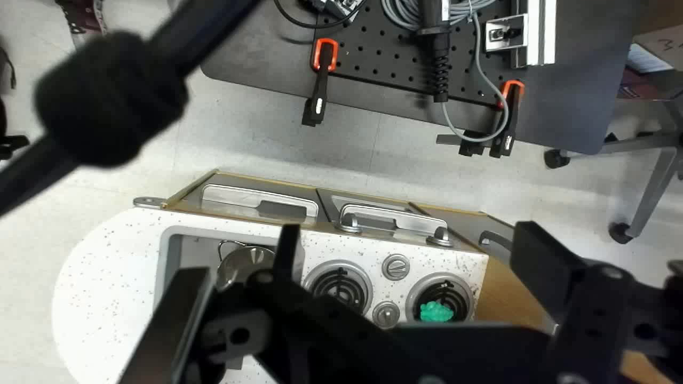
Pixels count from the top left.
Point x=261, y=307 and the pot at x=242, y=263: distance? Give it in cm. Just the number.
Answer:
62.7
i need the depth for point x=549, y=203
Give it in cm. Just the number.
Answer:
139.7
Depth to the pot at x=242, y=263, please. Give it in cm. Just the number.
Answer:
70.5
What is the distance between the camera and point x=491, y=18? Give it in cm. Just the number.
Answer:
54.9
Looking at this photo, is point x=104, y=321 farther from the camera than point x=261, y=307? Reply YES or NO.
Answer:
YES
Which one is closer up, point x=121, y=328 or point x=324, y=84?
Answer:
point x=324, y=84
Estimate how far from the lens point x=522, y=173 is. Give it in cm. Just the number.
Answer:
136.6
